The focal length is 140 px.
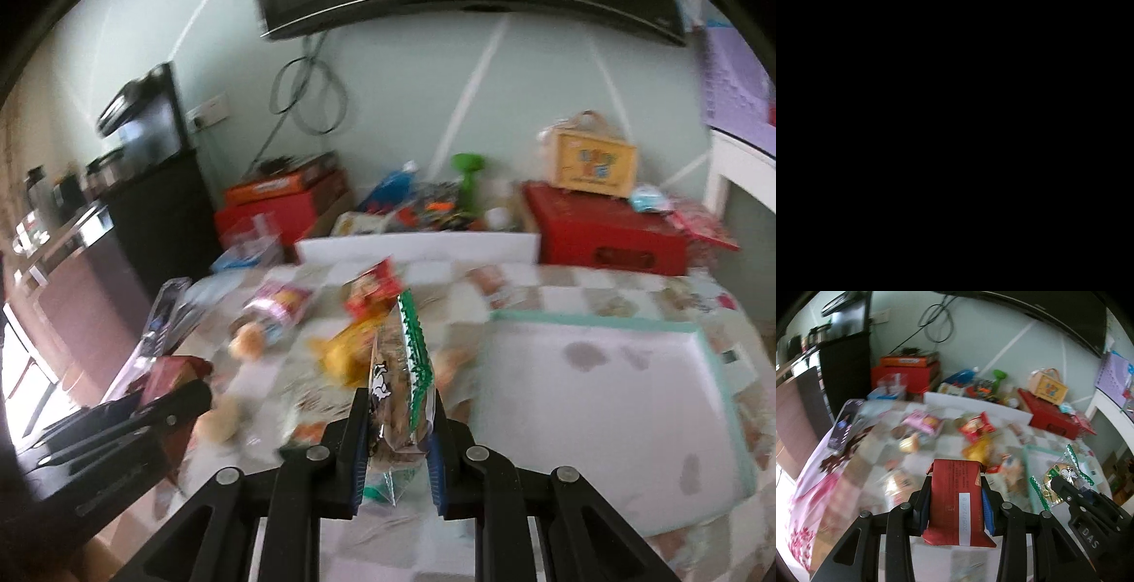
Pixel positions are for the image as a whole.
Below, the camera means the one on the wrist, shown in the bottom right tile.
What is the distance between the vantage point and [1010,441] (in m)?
0.37

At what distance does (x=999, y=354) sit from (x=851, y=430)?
28.16 inches

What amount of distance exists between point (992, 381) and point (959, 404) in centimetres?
33.3

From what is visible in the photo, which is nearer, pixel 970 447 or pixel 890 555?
pixel 890 555

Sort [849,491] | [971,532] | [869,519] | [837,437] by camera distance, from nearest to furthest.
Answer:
[869,519] < [971,532] < [849,491] < [837,437]

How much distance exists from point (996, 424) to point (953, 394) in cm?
23.1

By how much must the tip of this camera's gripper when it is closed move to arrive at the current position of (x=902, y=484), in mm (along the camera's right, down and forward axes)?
(-79, 25, 63)

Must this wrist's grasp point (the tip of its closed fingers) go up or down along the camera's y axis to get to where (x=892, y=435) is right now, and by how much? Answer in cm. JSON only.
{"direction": "up", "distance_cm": 5.7}

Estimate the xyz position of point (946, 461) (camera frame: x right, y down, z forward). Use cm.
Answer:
(-0.6, 1.4, 11.4)

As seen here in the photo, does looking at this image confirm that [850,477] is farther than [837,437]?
No

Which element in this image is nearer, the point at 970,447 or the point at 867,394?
the point at 970,447

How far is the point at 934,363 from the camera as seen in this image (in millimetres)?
567

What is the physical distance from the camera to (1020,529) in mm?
55

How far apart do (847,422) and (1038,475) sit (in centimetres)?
51.5

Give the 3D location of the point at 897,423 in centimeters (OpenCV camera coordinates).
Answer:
(-15.7, -5.8, 35.7)

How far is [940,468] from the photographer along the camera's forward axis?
4.33 inches

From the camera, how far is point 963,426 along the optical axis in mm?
382

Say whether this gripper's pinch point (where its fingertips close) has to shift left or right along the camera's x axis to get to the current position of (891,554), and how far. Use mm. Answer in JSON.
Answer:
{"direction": "left", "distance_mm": 26}

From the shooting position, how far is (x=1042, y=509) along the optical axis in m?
0.23

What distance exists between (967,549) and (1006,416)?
43.1 centimetres

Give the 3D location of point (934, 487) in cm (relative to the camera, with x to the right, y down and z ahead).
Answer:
(-1.5, 3.2, 10.0)

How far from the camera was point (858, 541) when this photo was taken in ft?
0.14

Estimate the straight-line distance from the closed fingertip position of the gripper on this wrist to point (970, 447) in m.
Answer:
0.16

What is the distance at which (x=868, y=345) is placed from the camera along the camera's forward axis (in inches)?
16.56

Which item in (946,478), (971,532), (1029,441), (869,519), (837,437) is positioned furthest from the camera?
(1029,441)

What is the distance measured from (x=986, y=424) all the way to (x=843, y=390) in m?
0.55

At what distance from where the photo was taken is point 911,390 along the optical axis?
21.59 inches
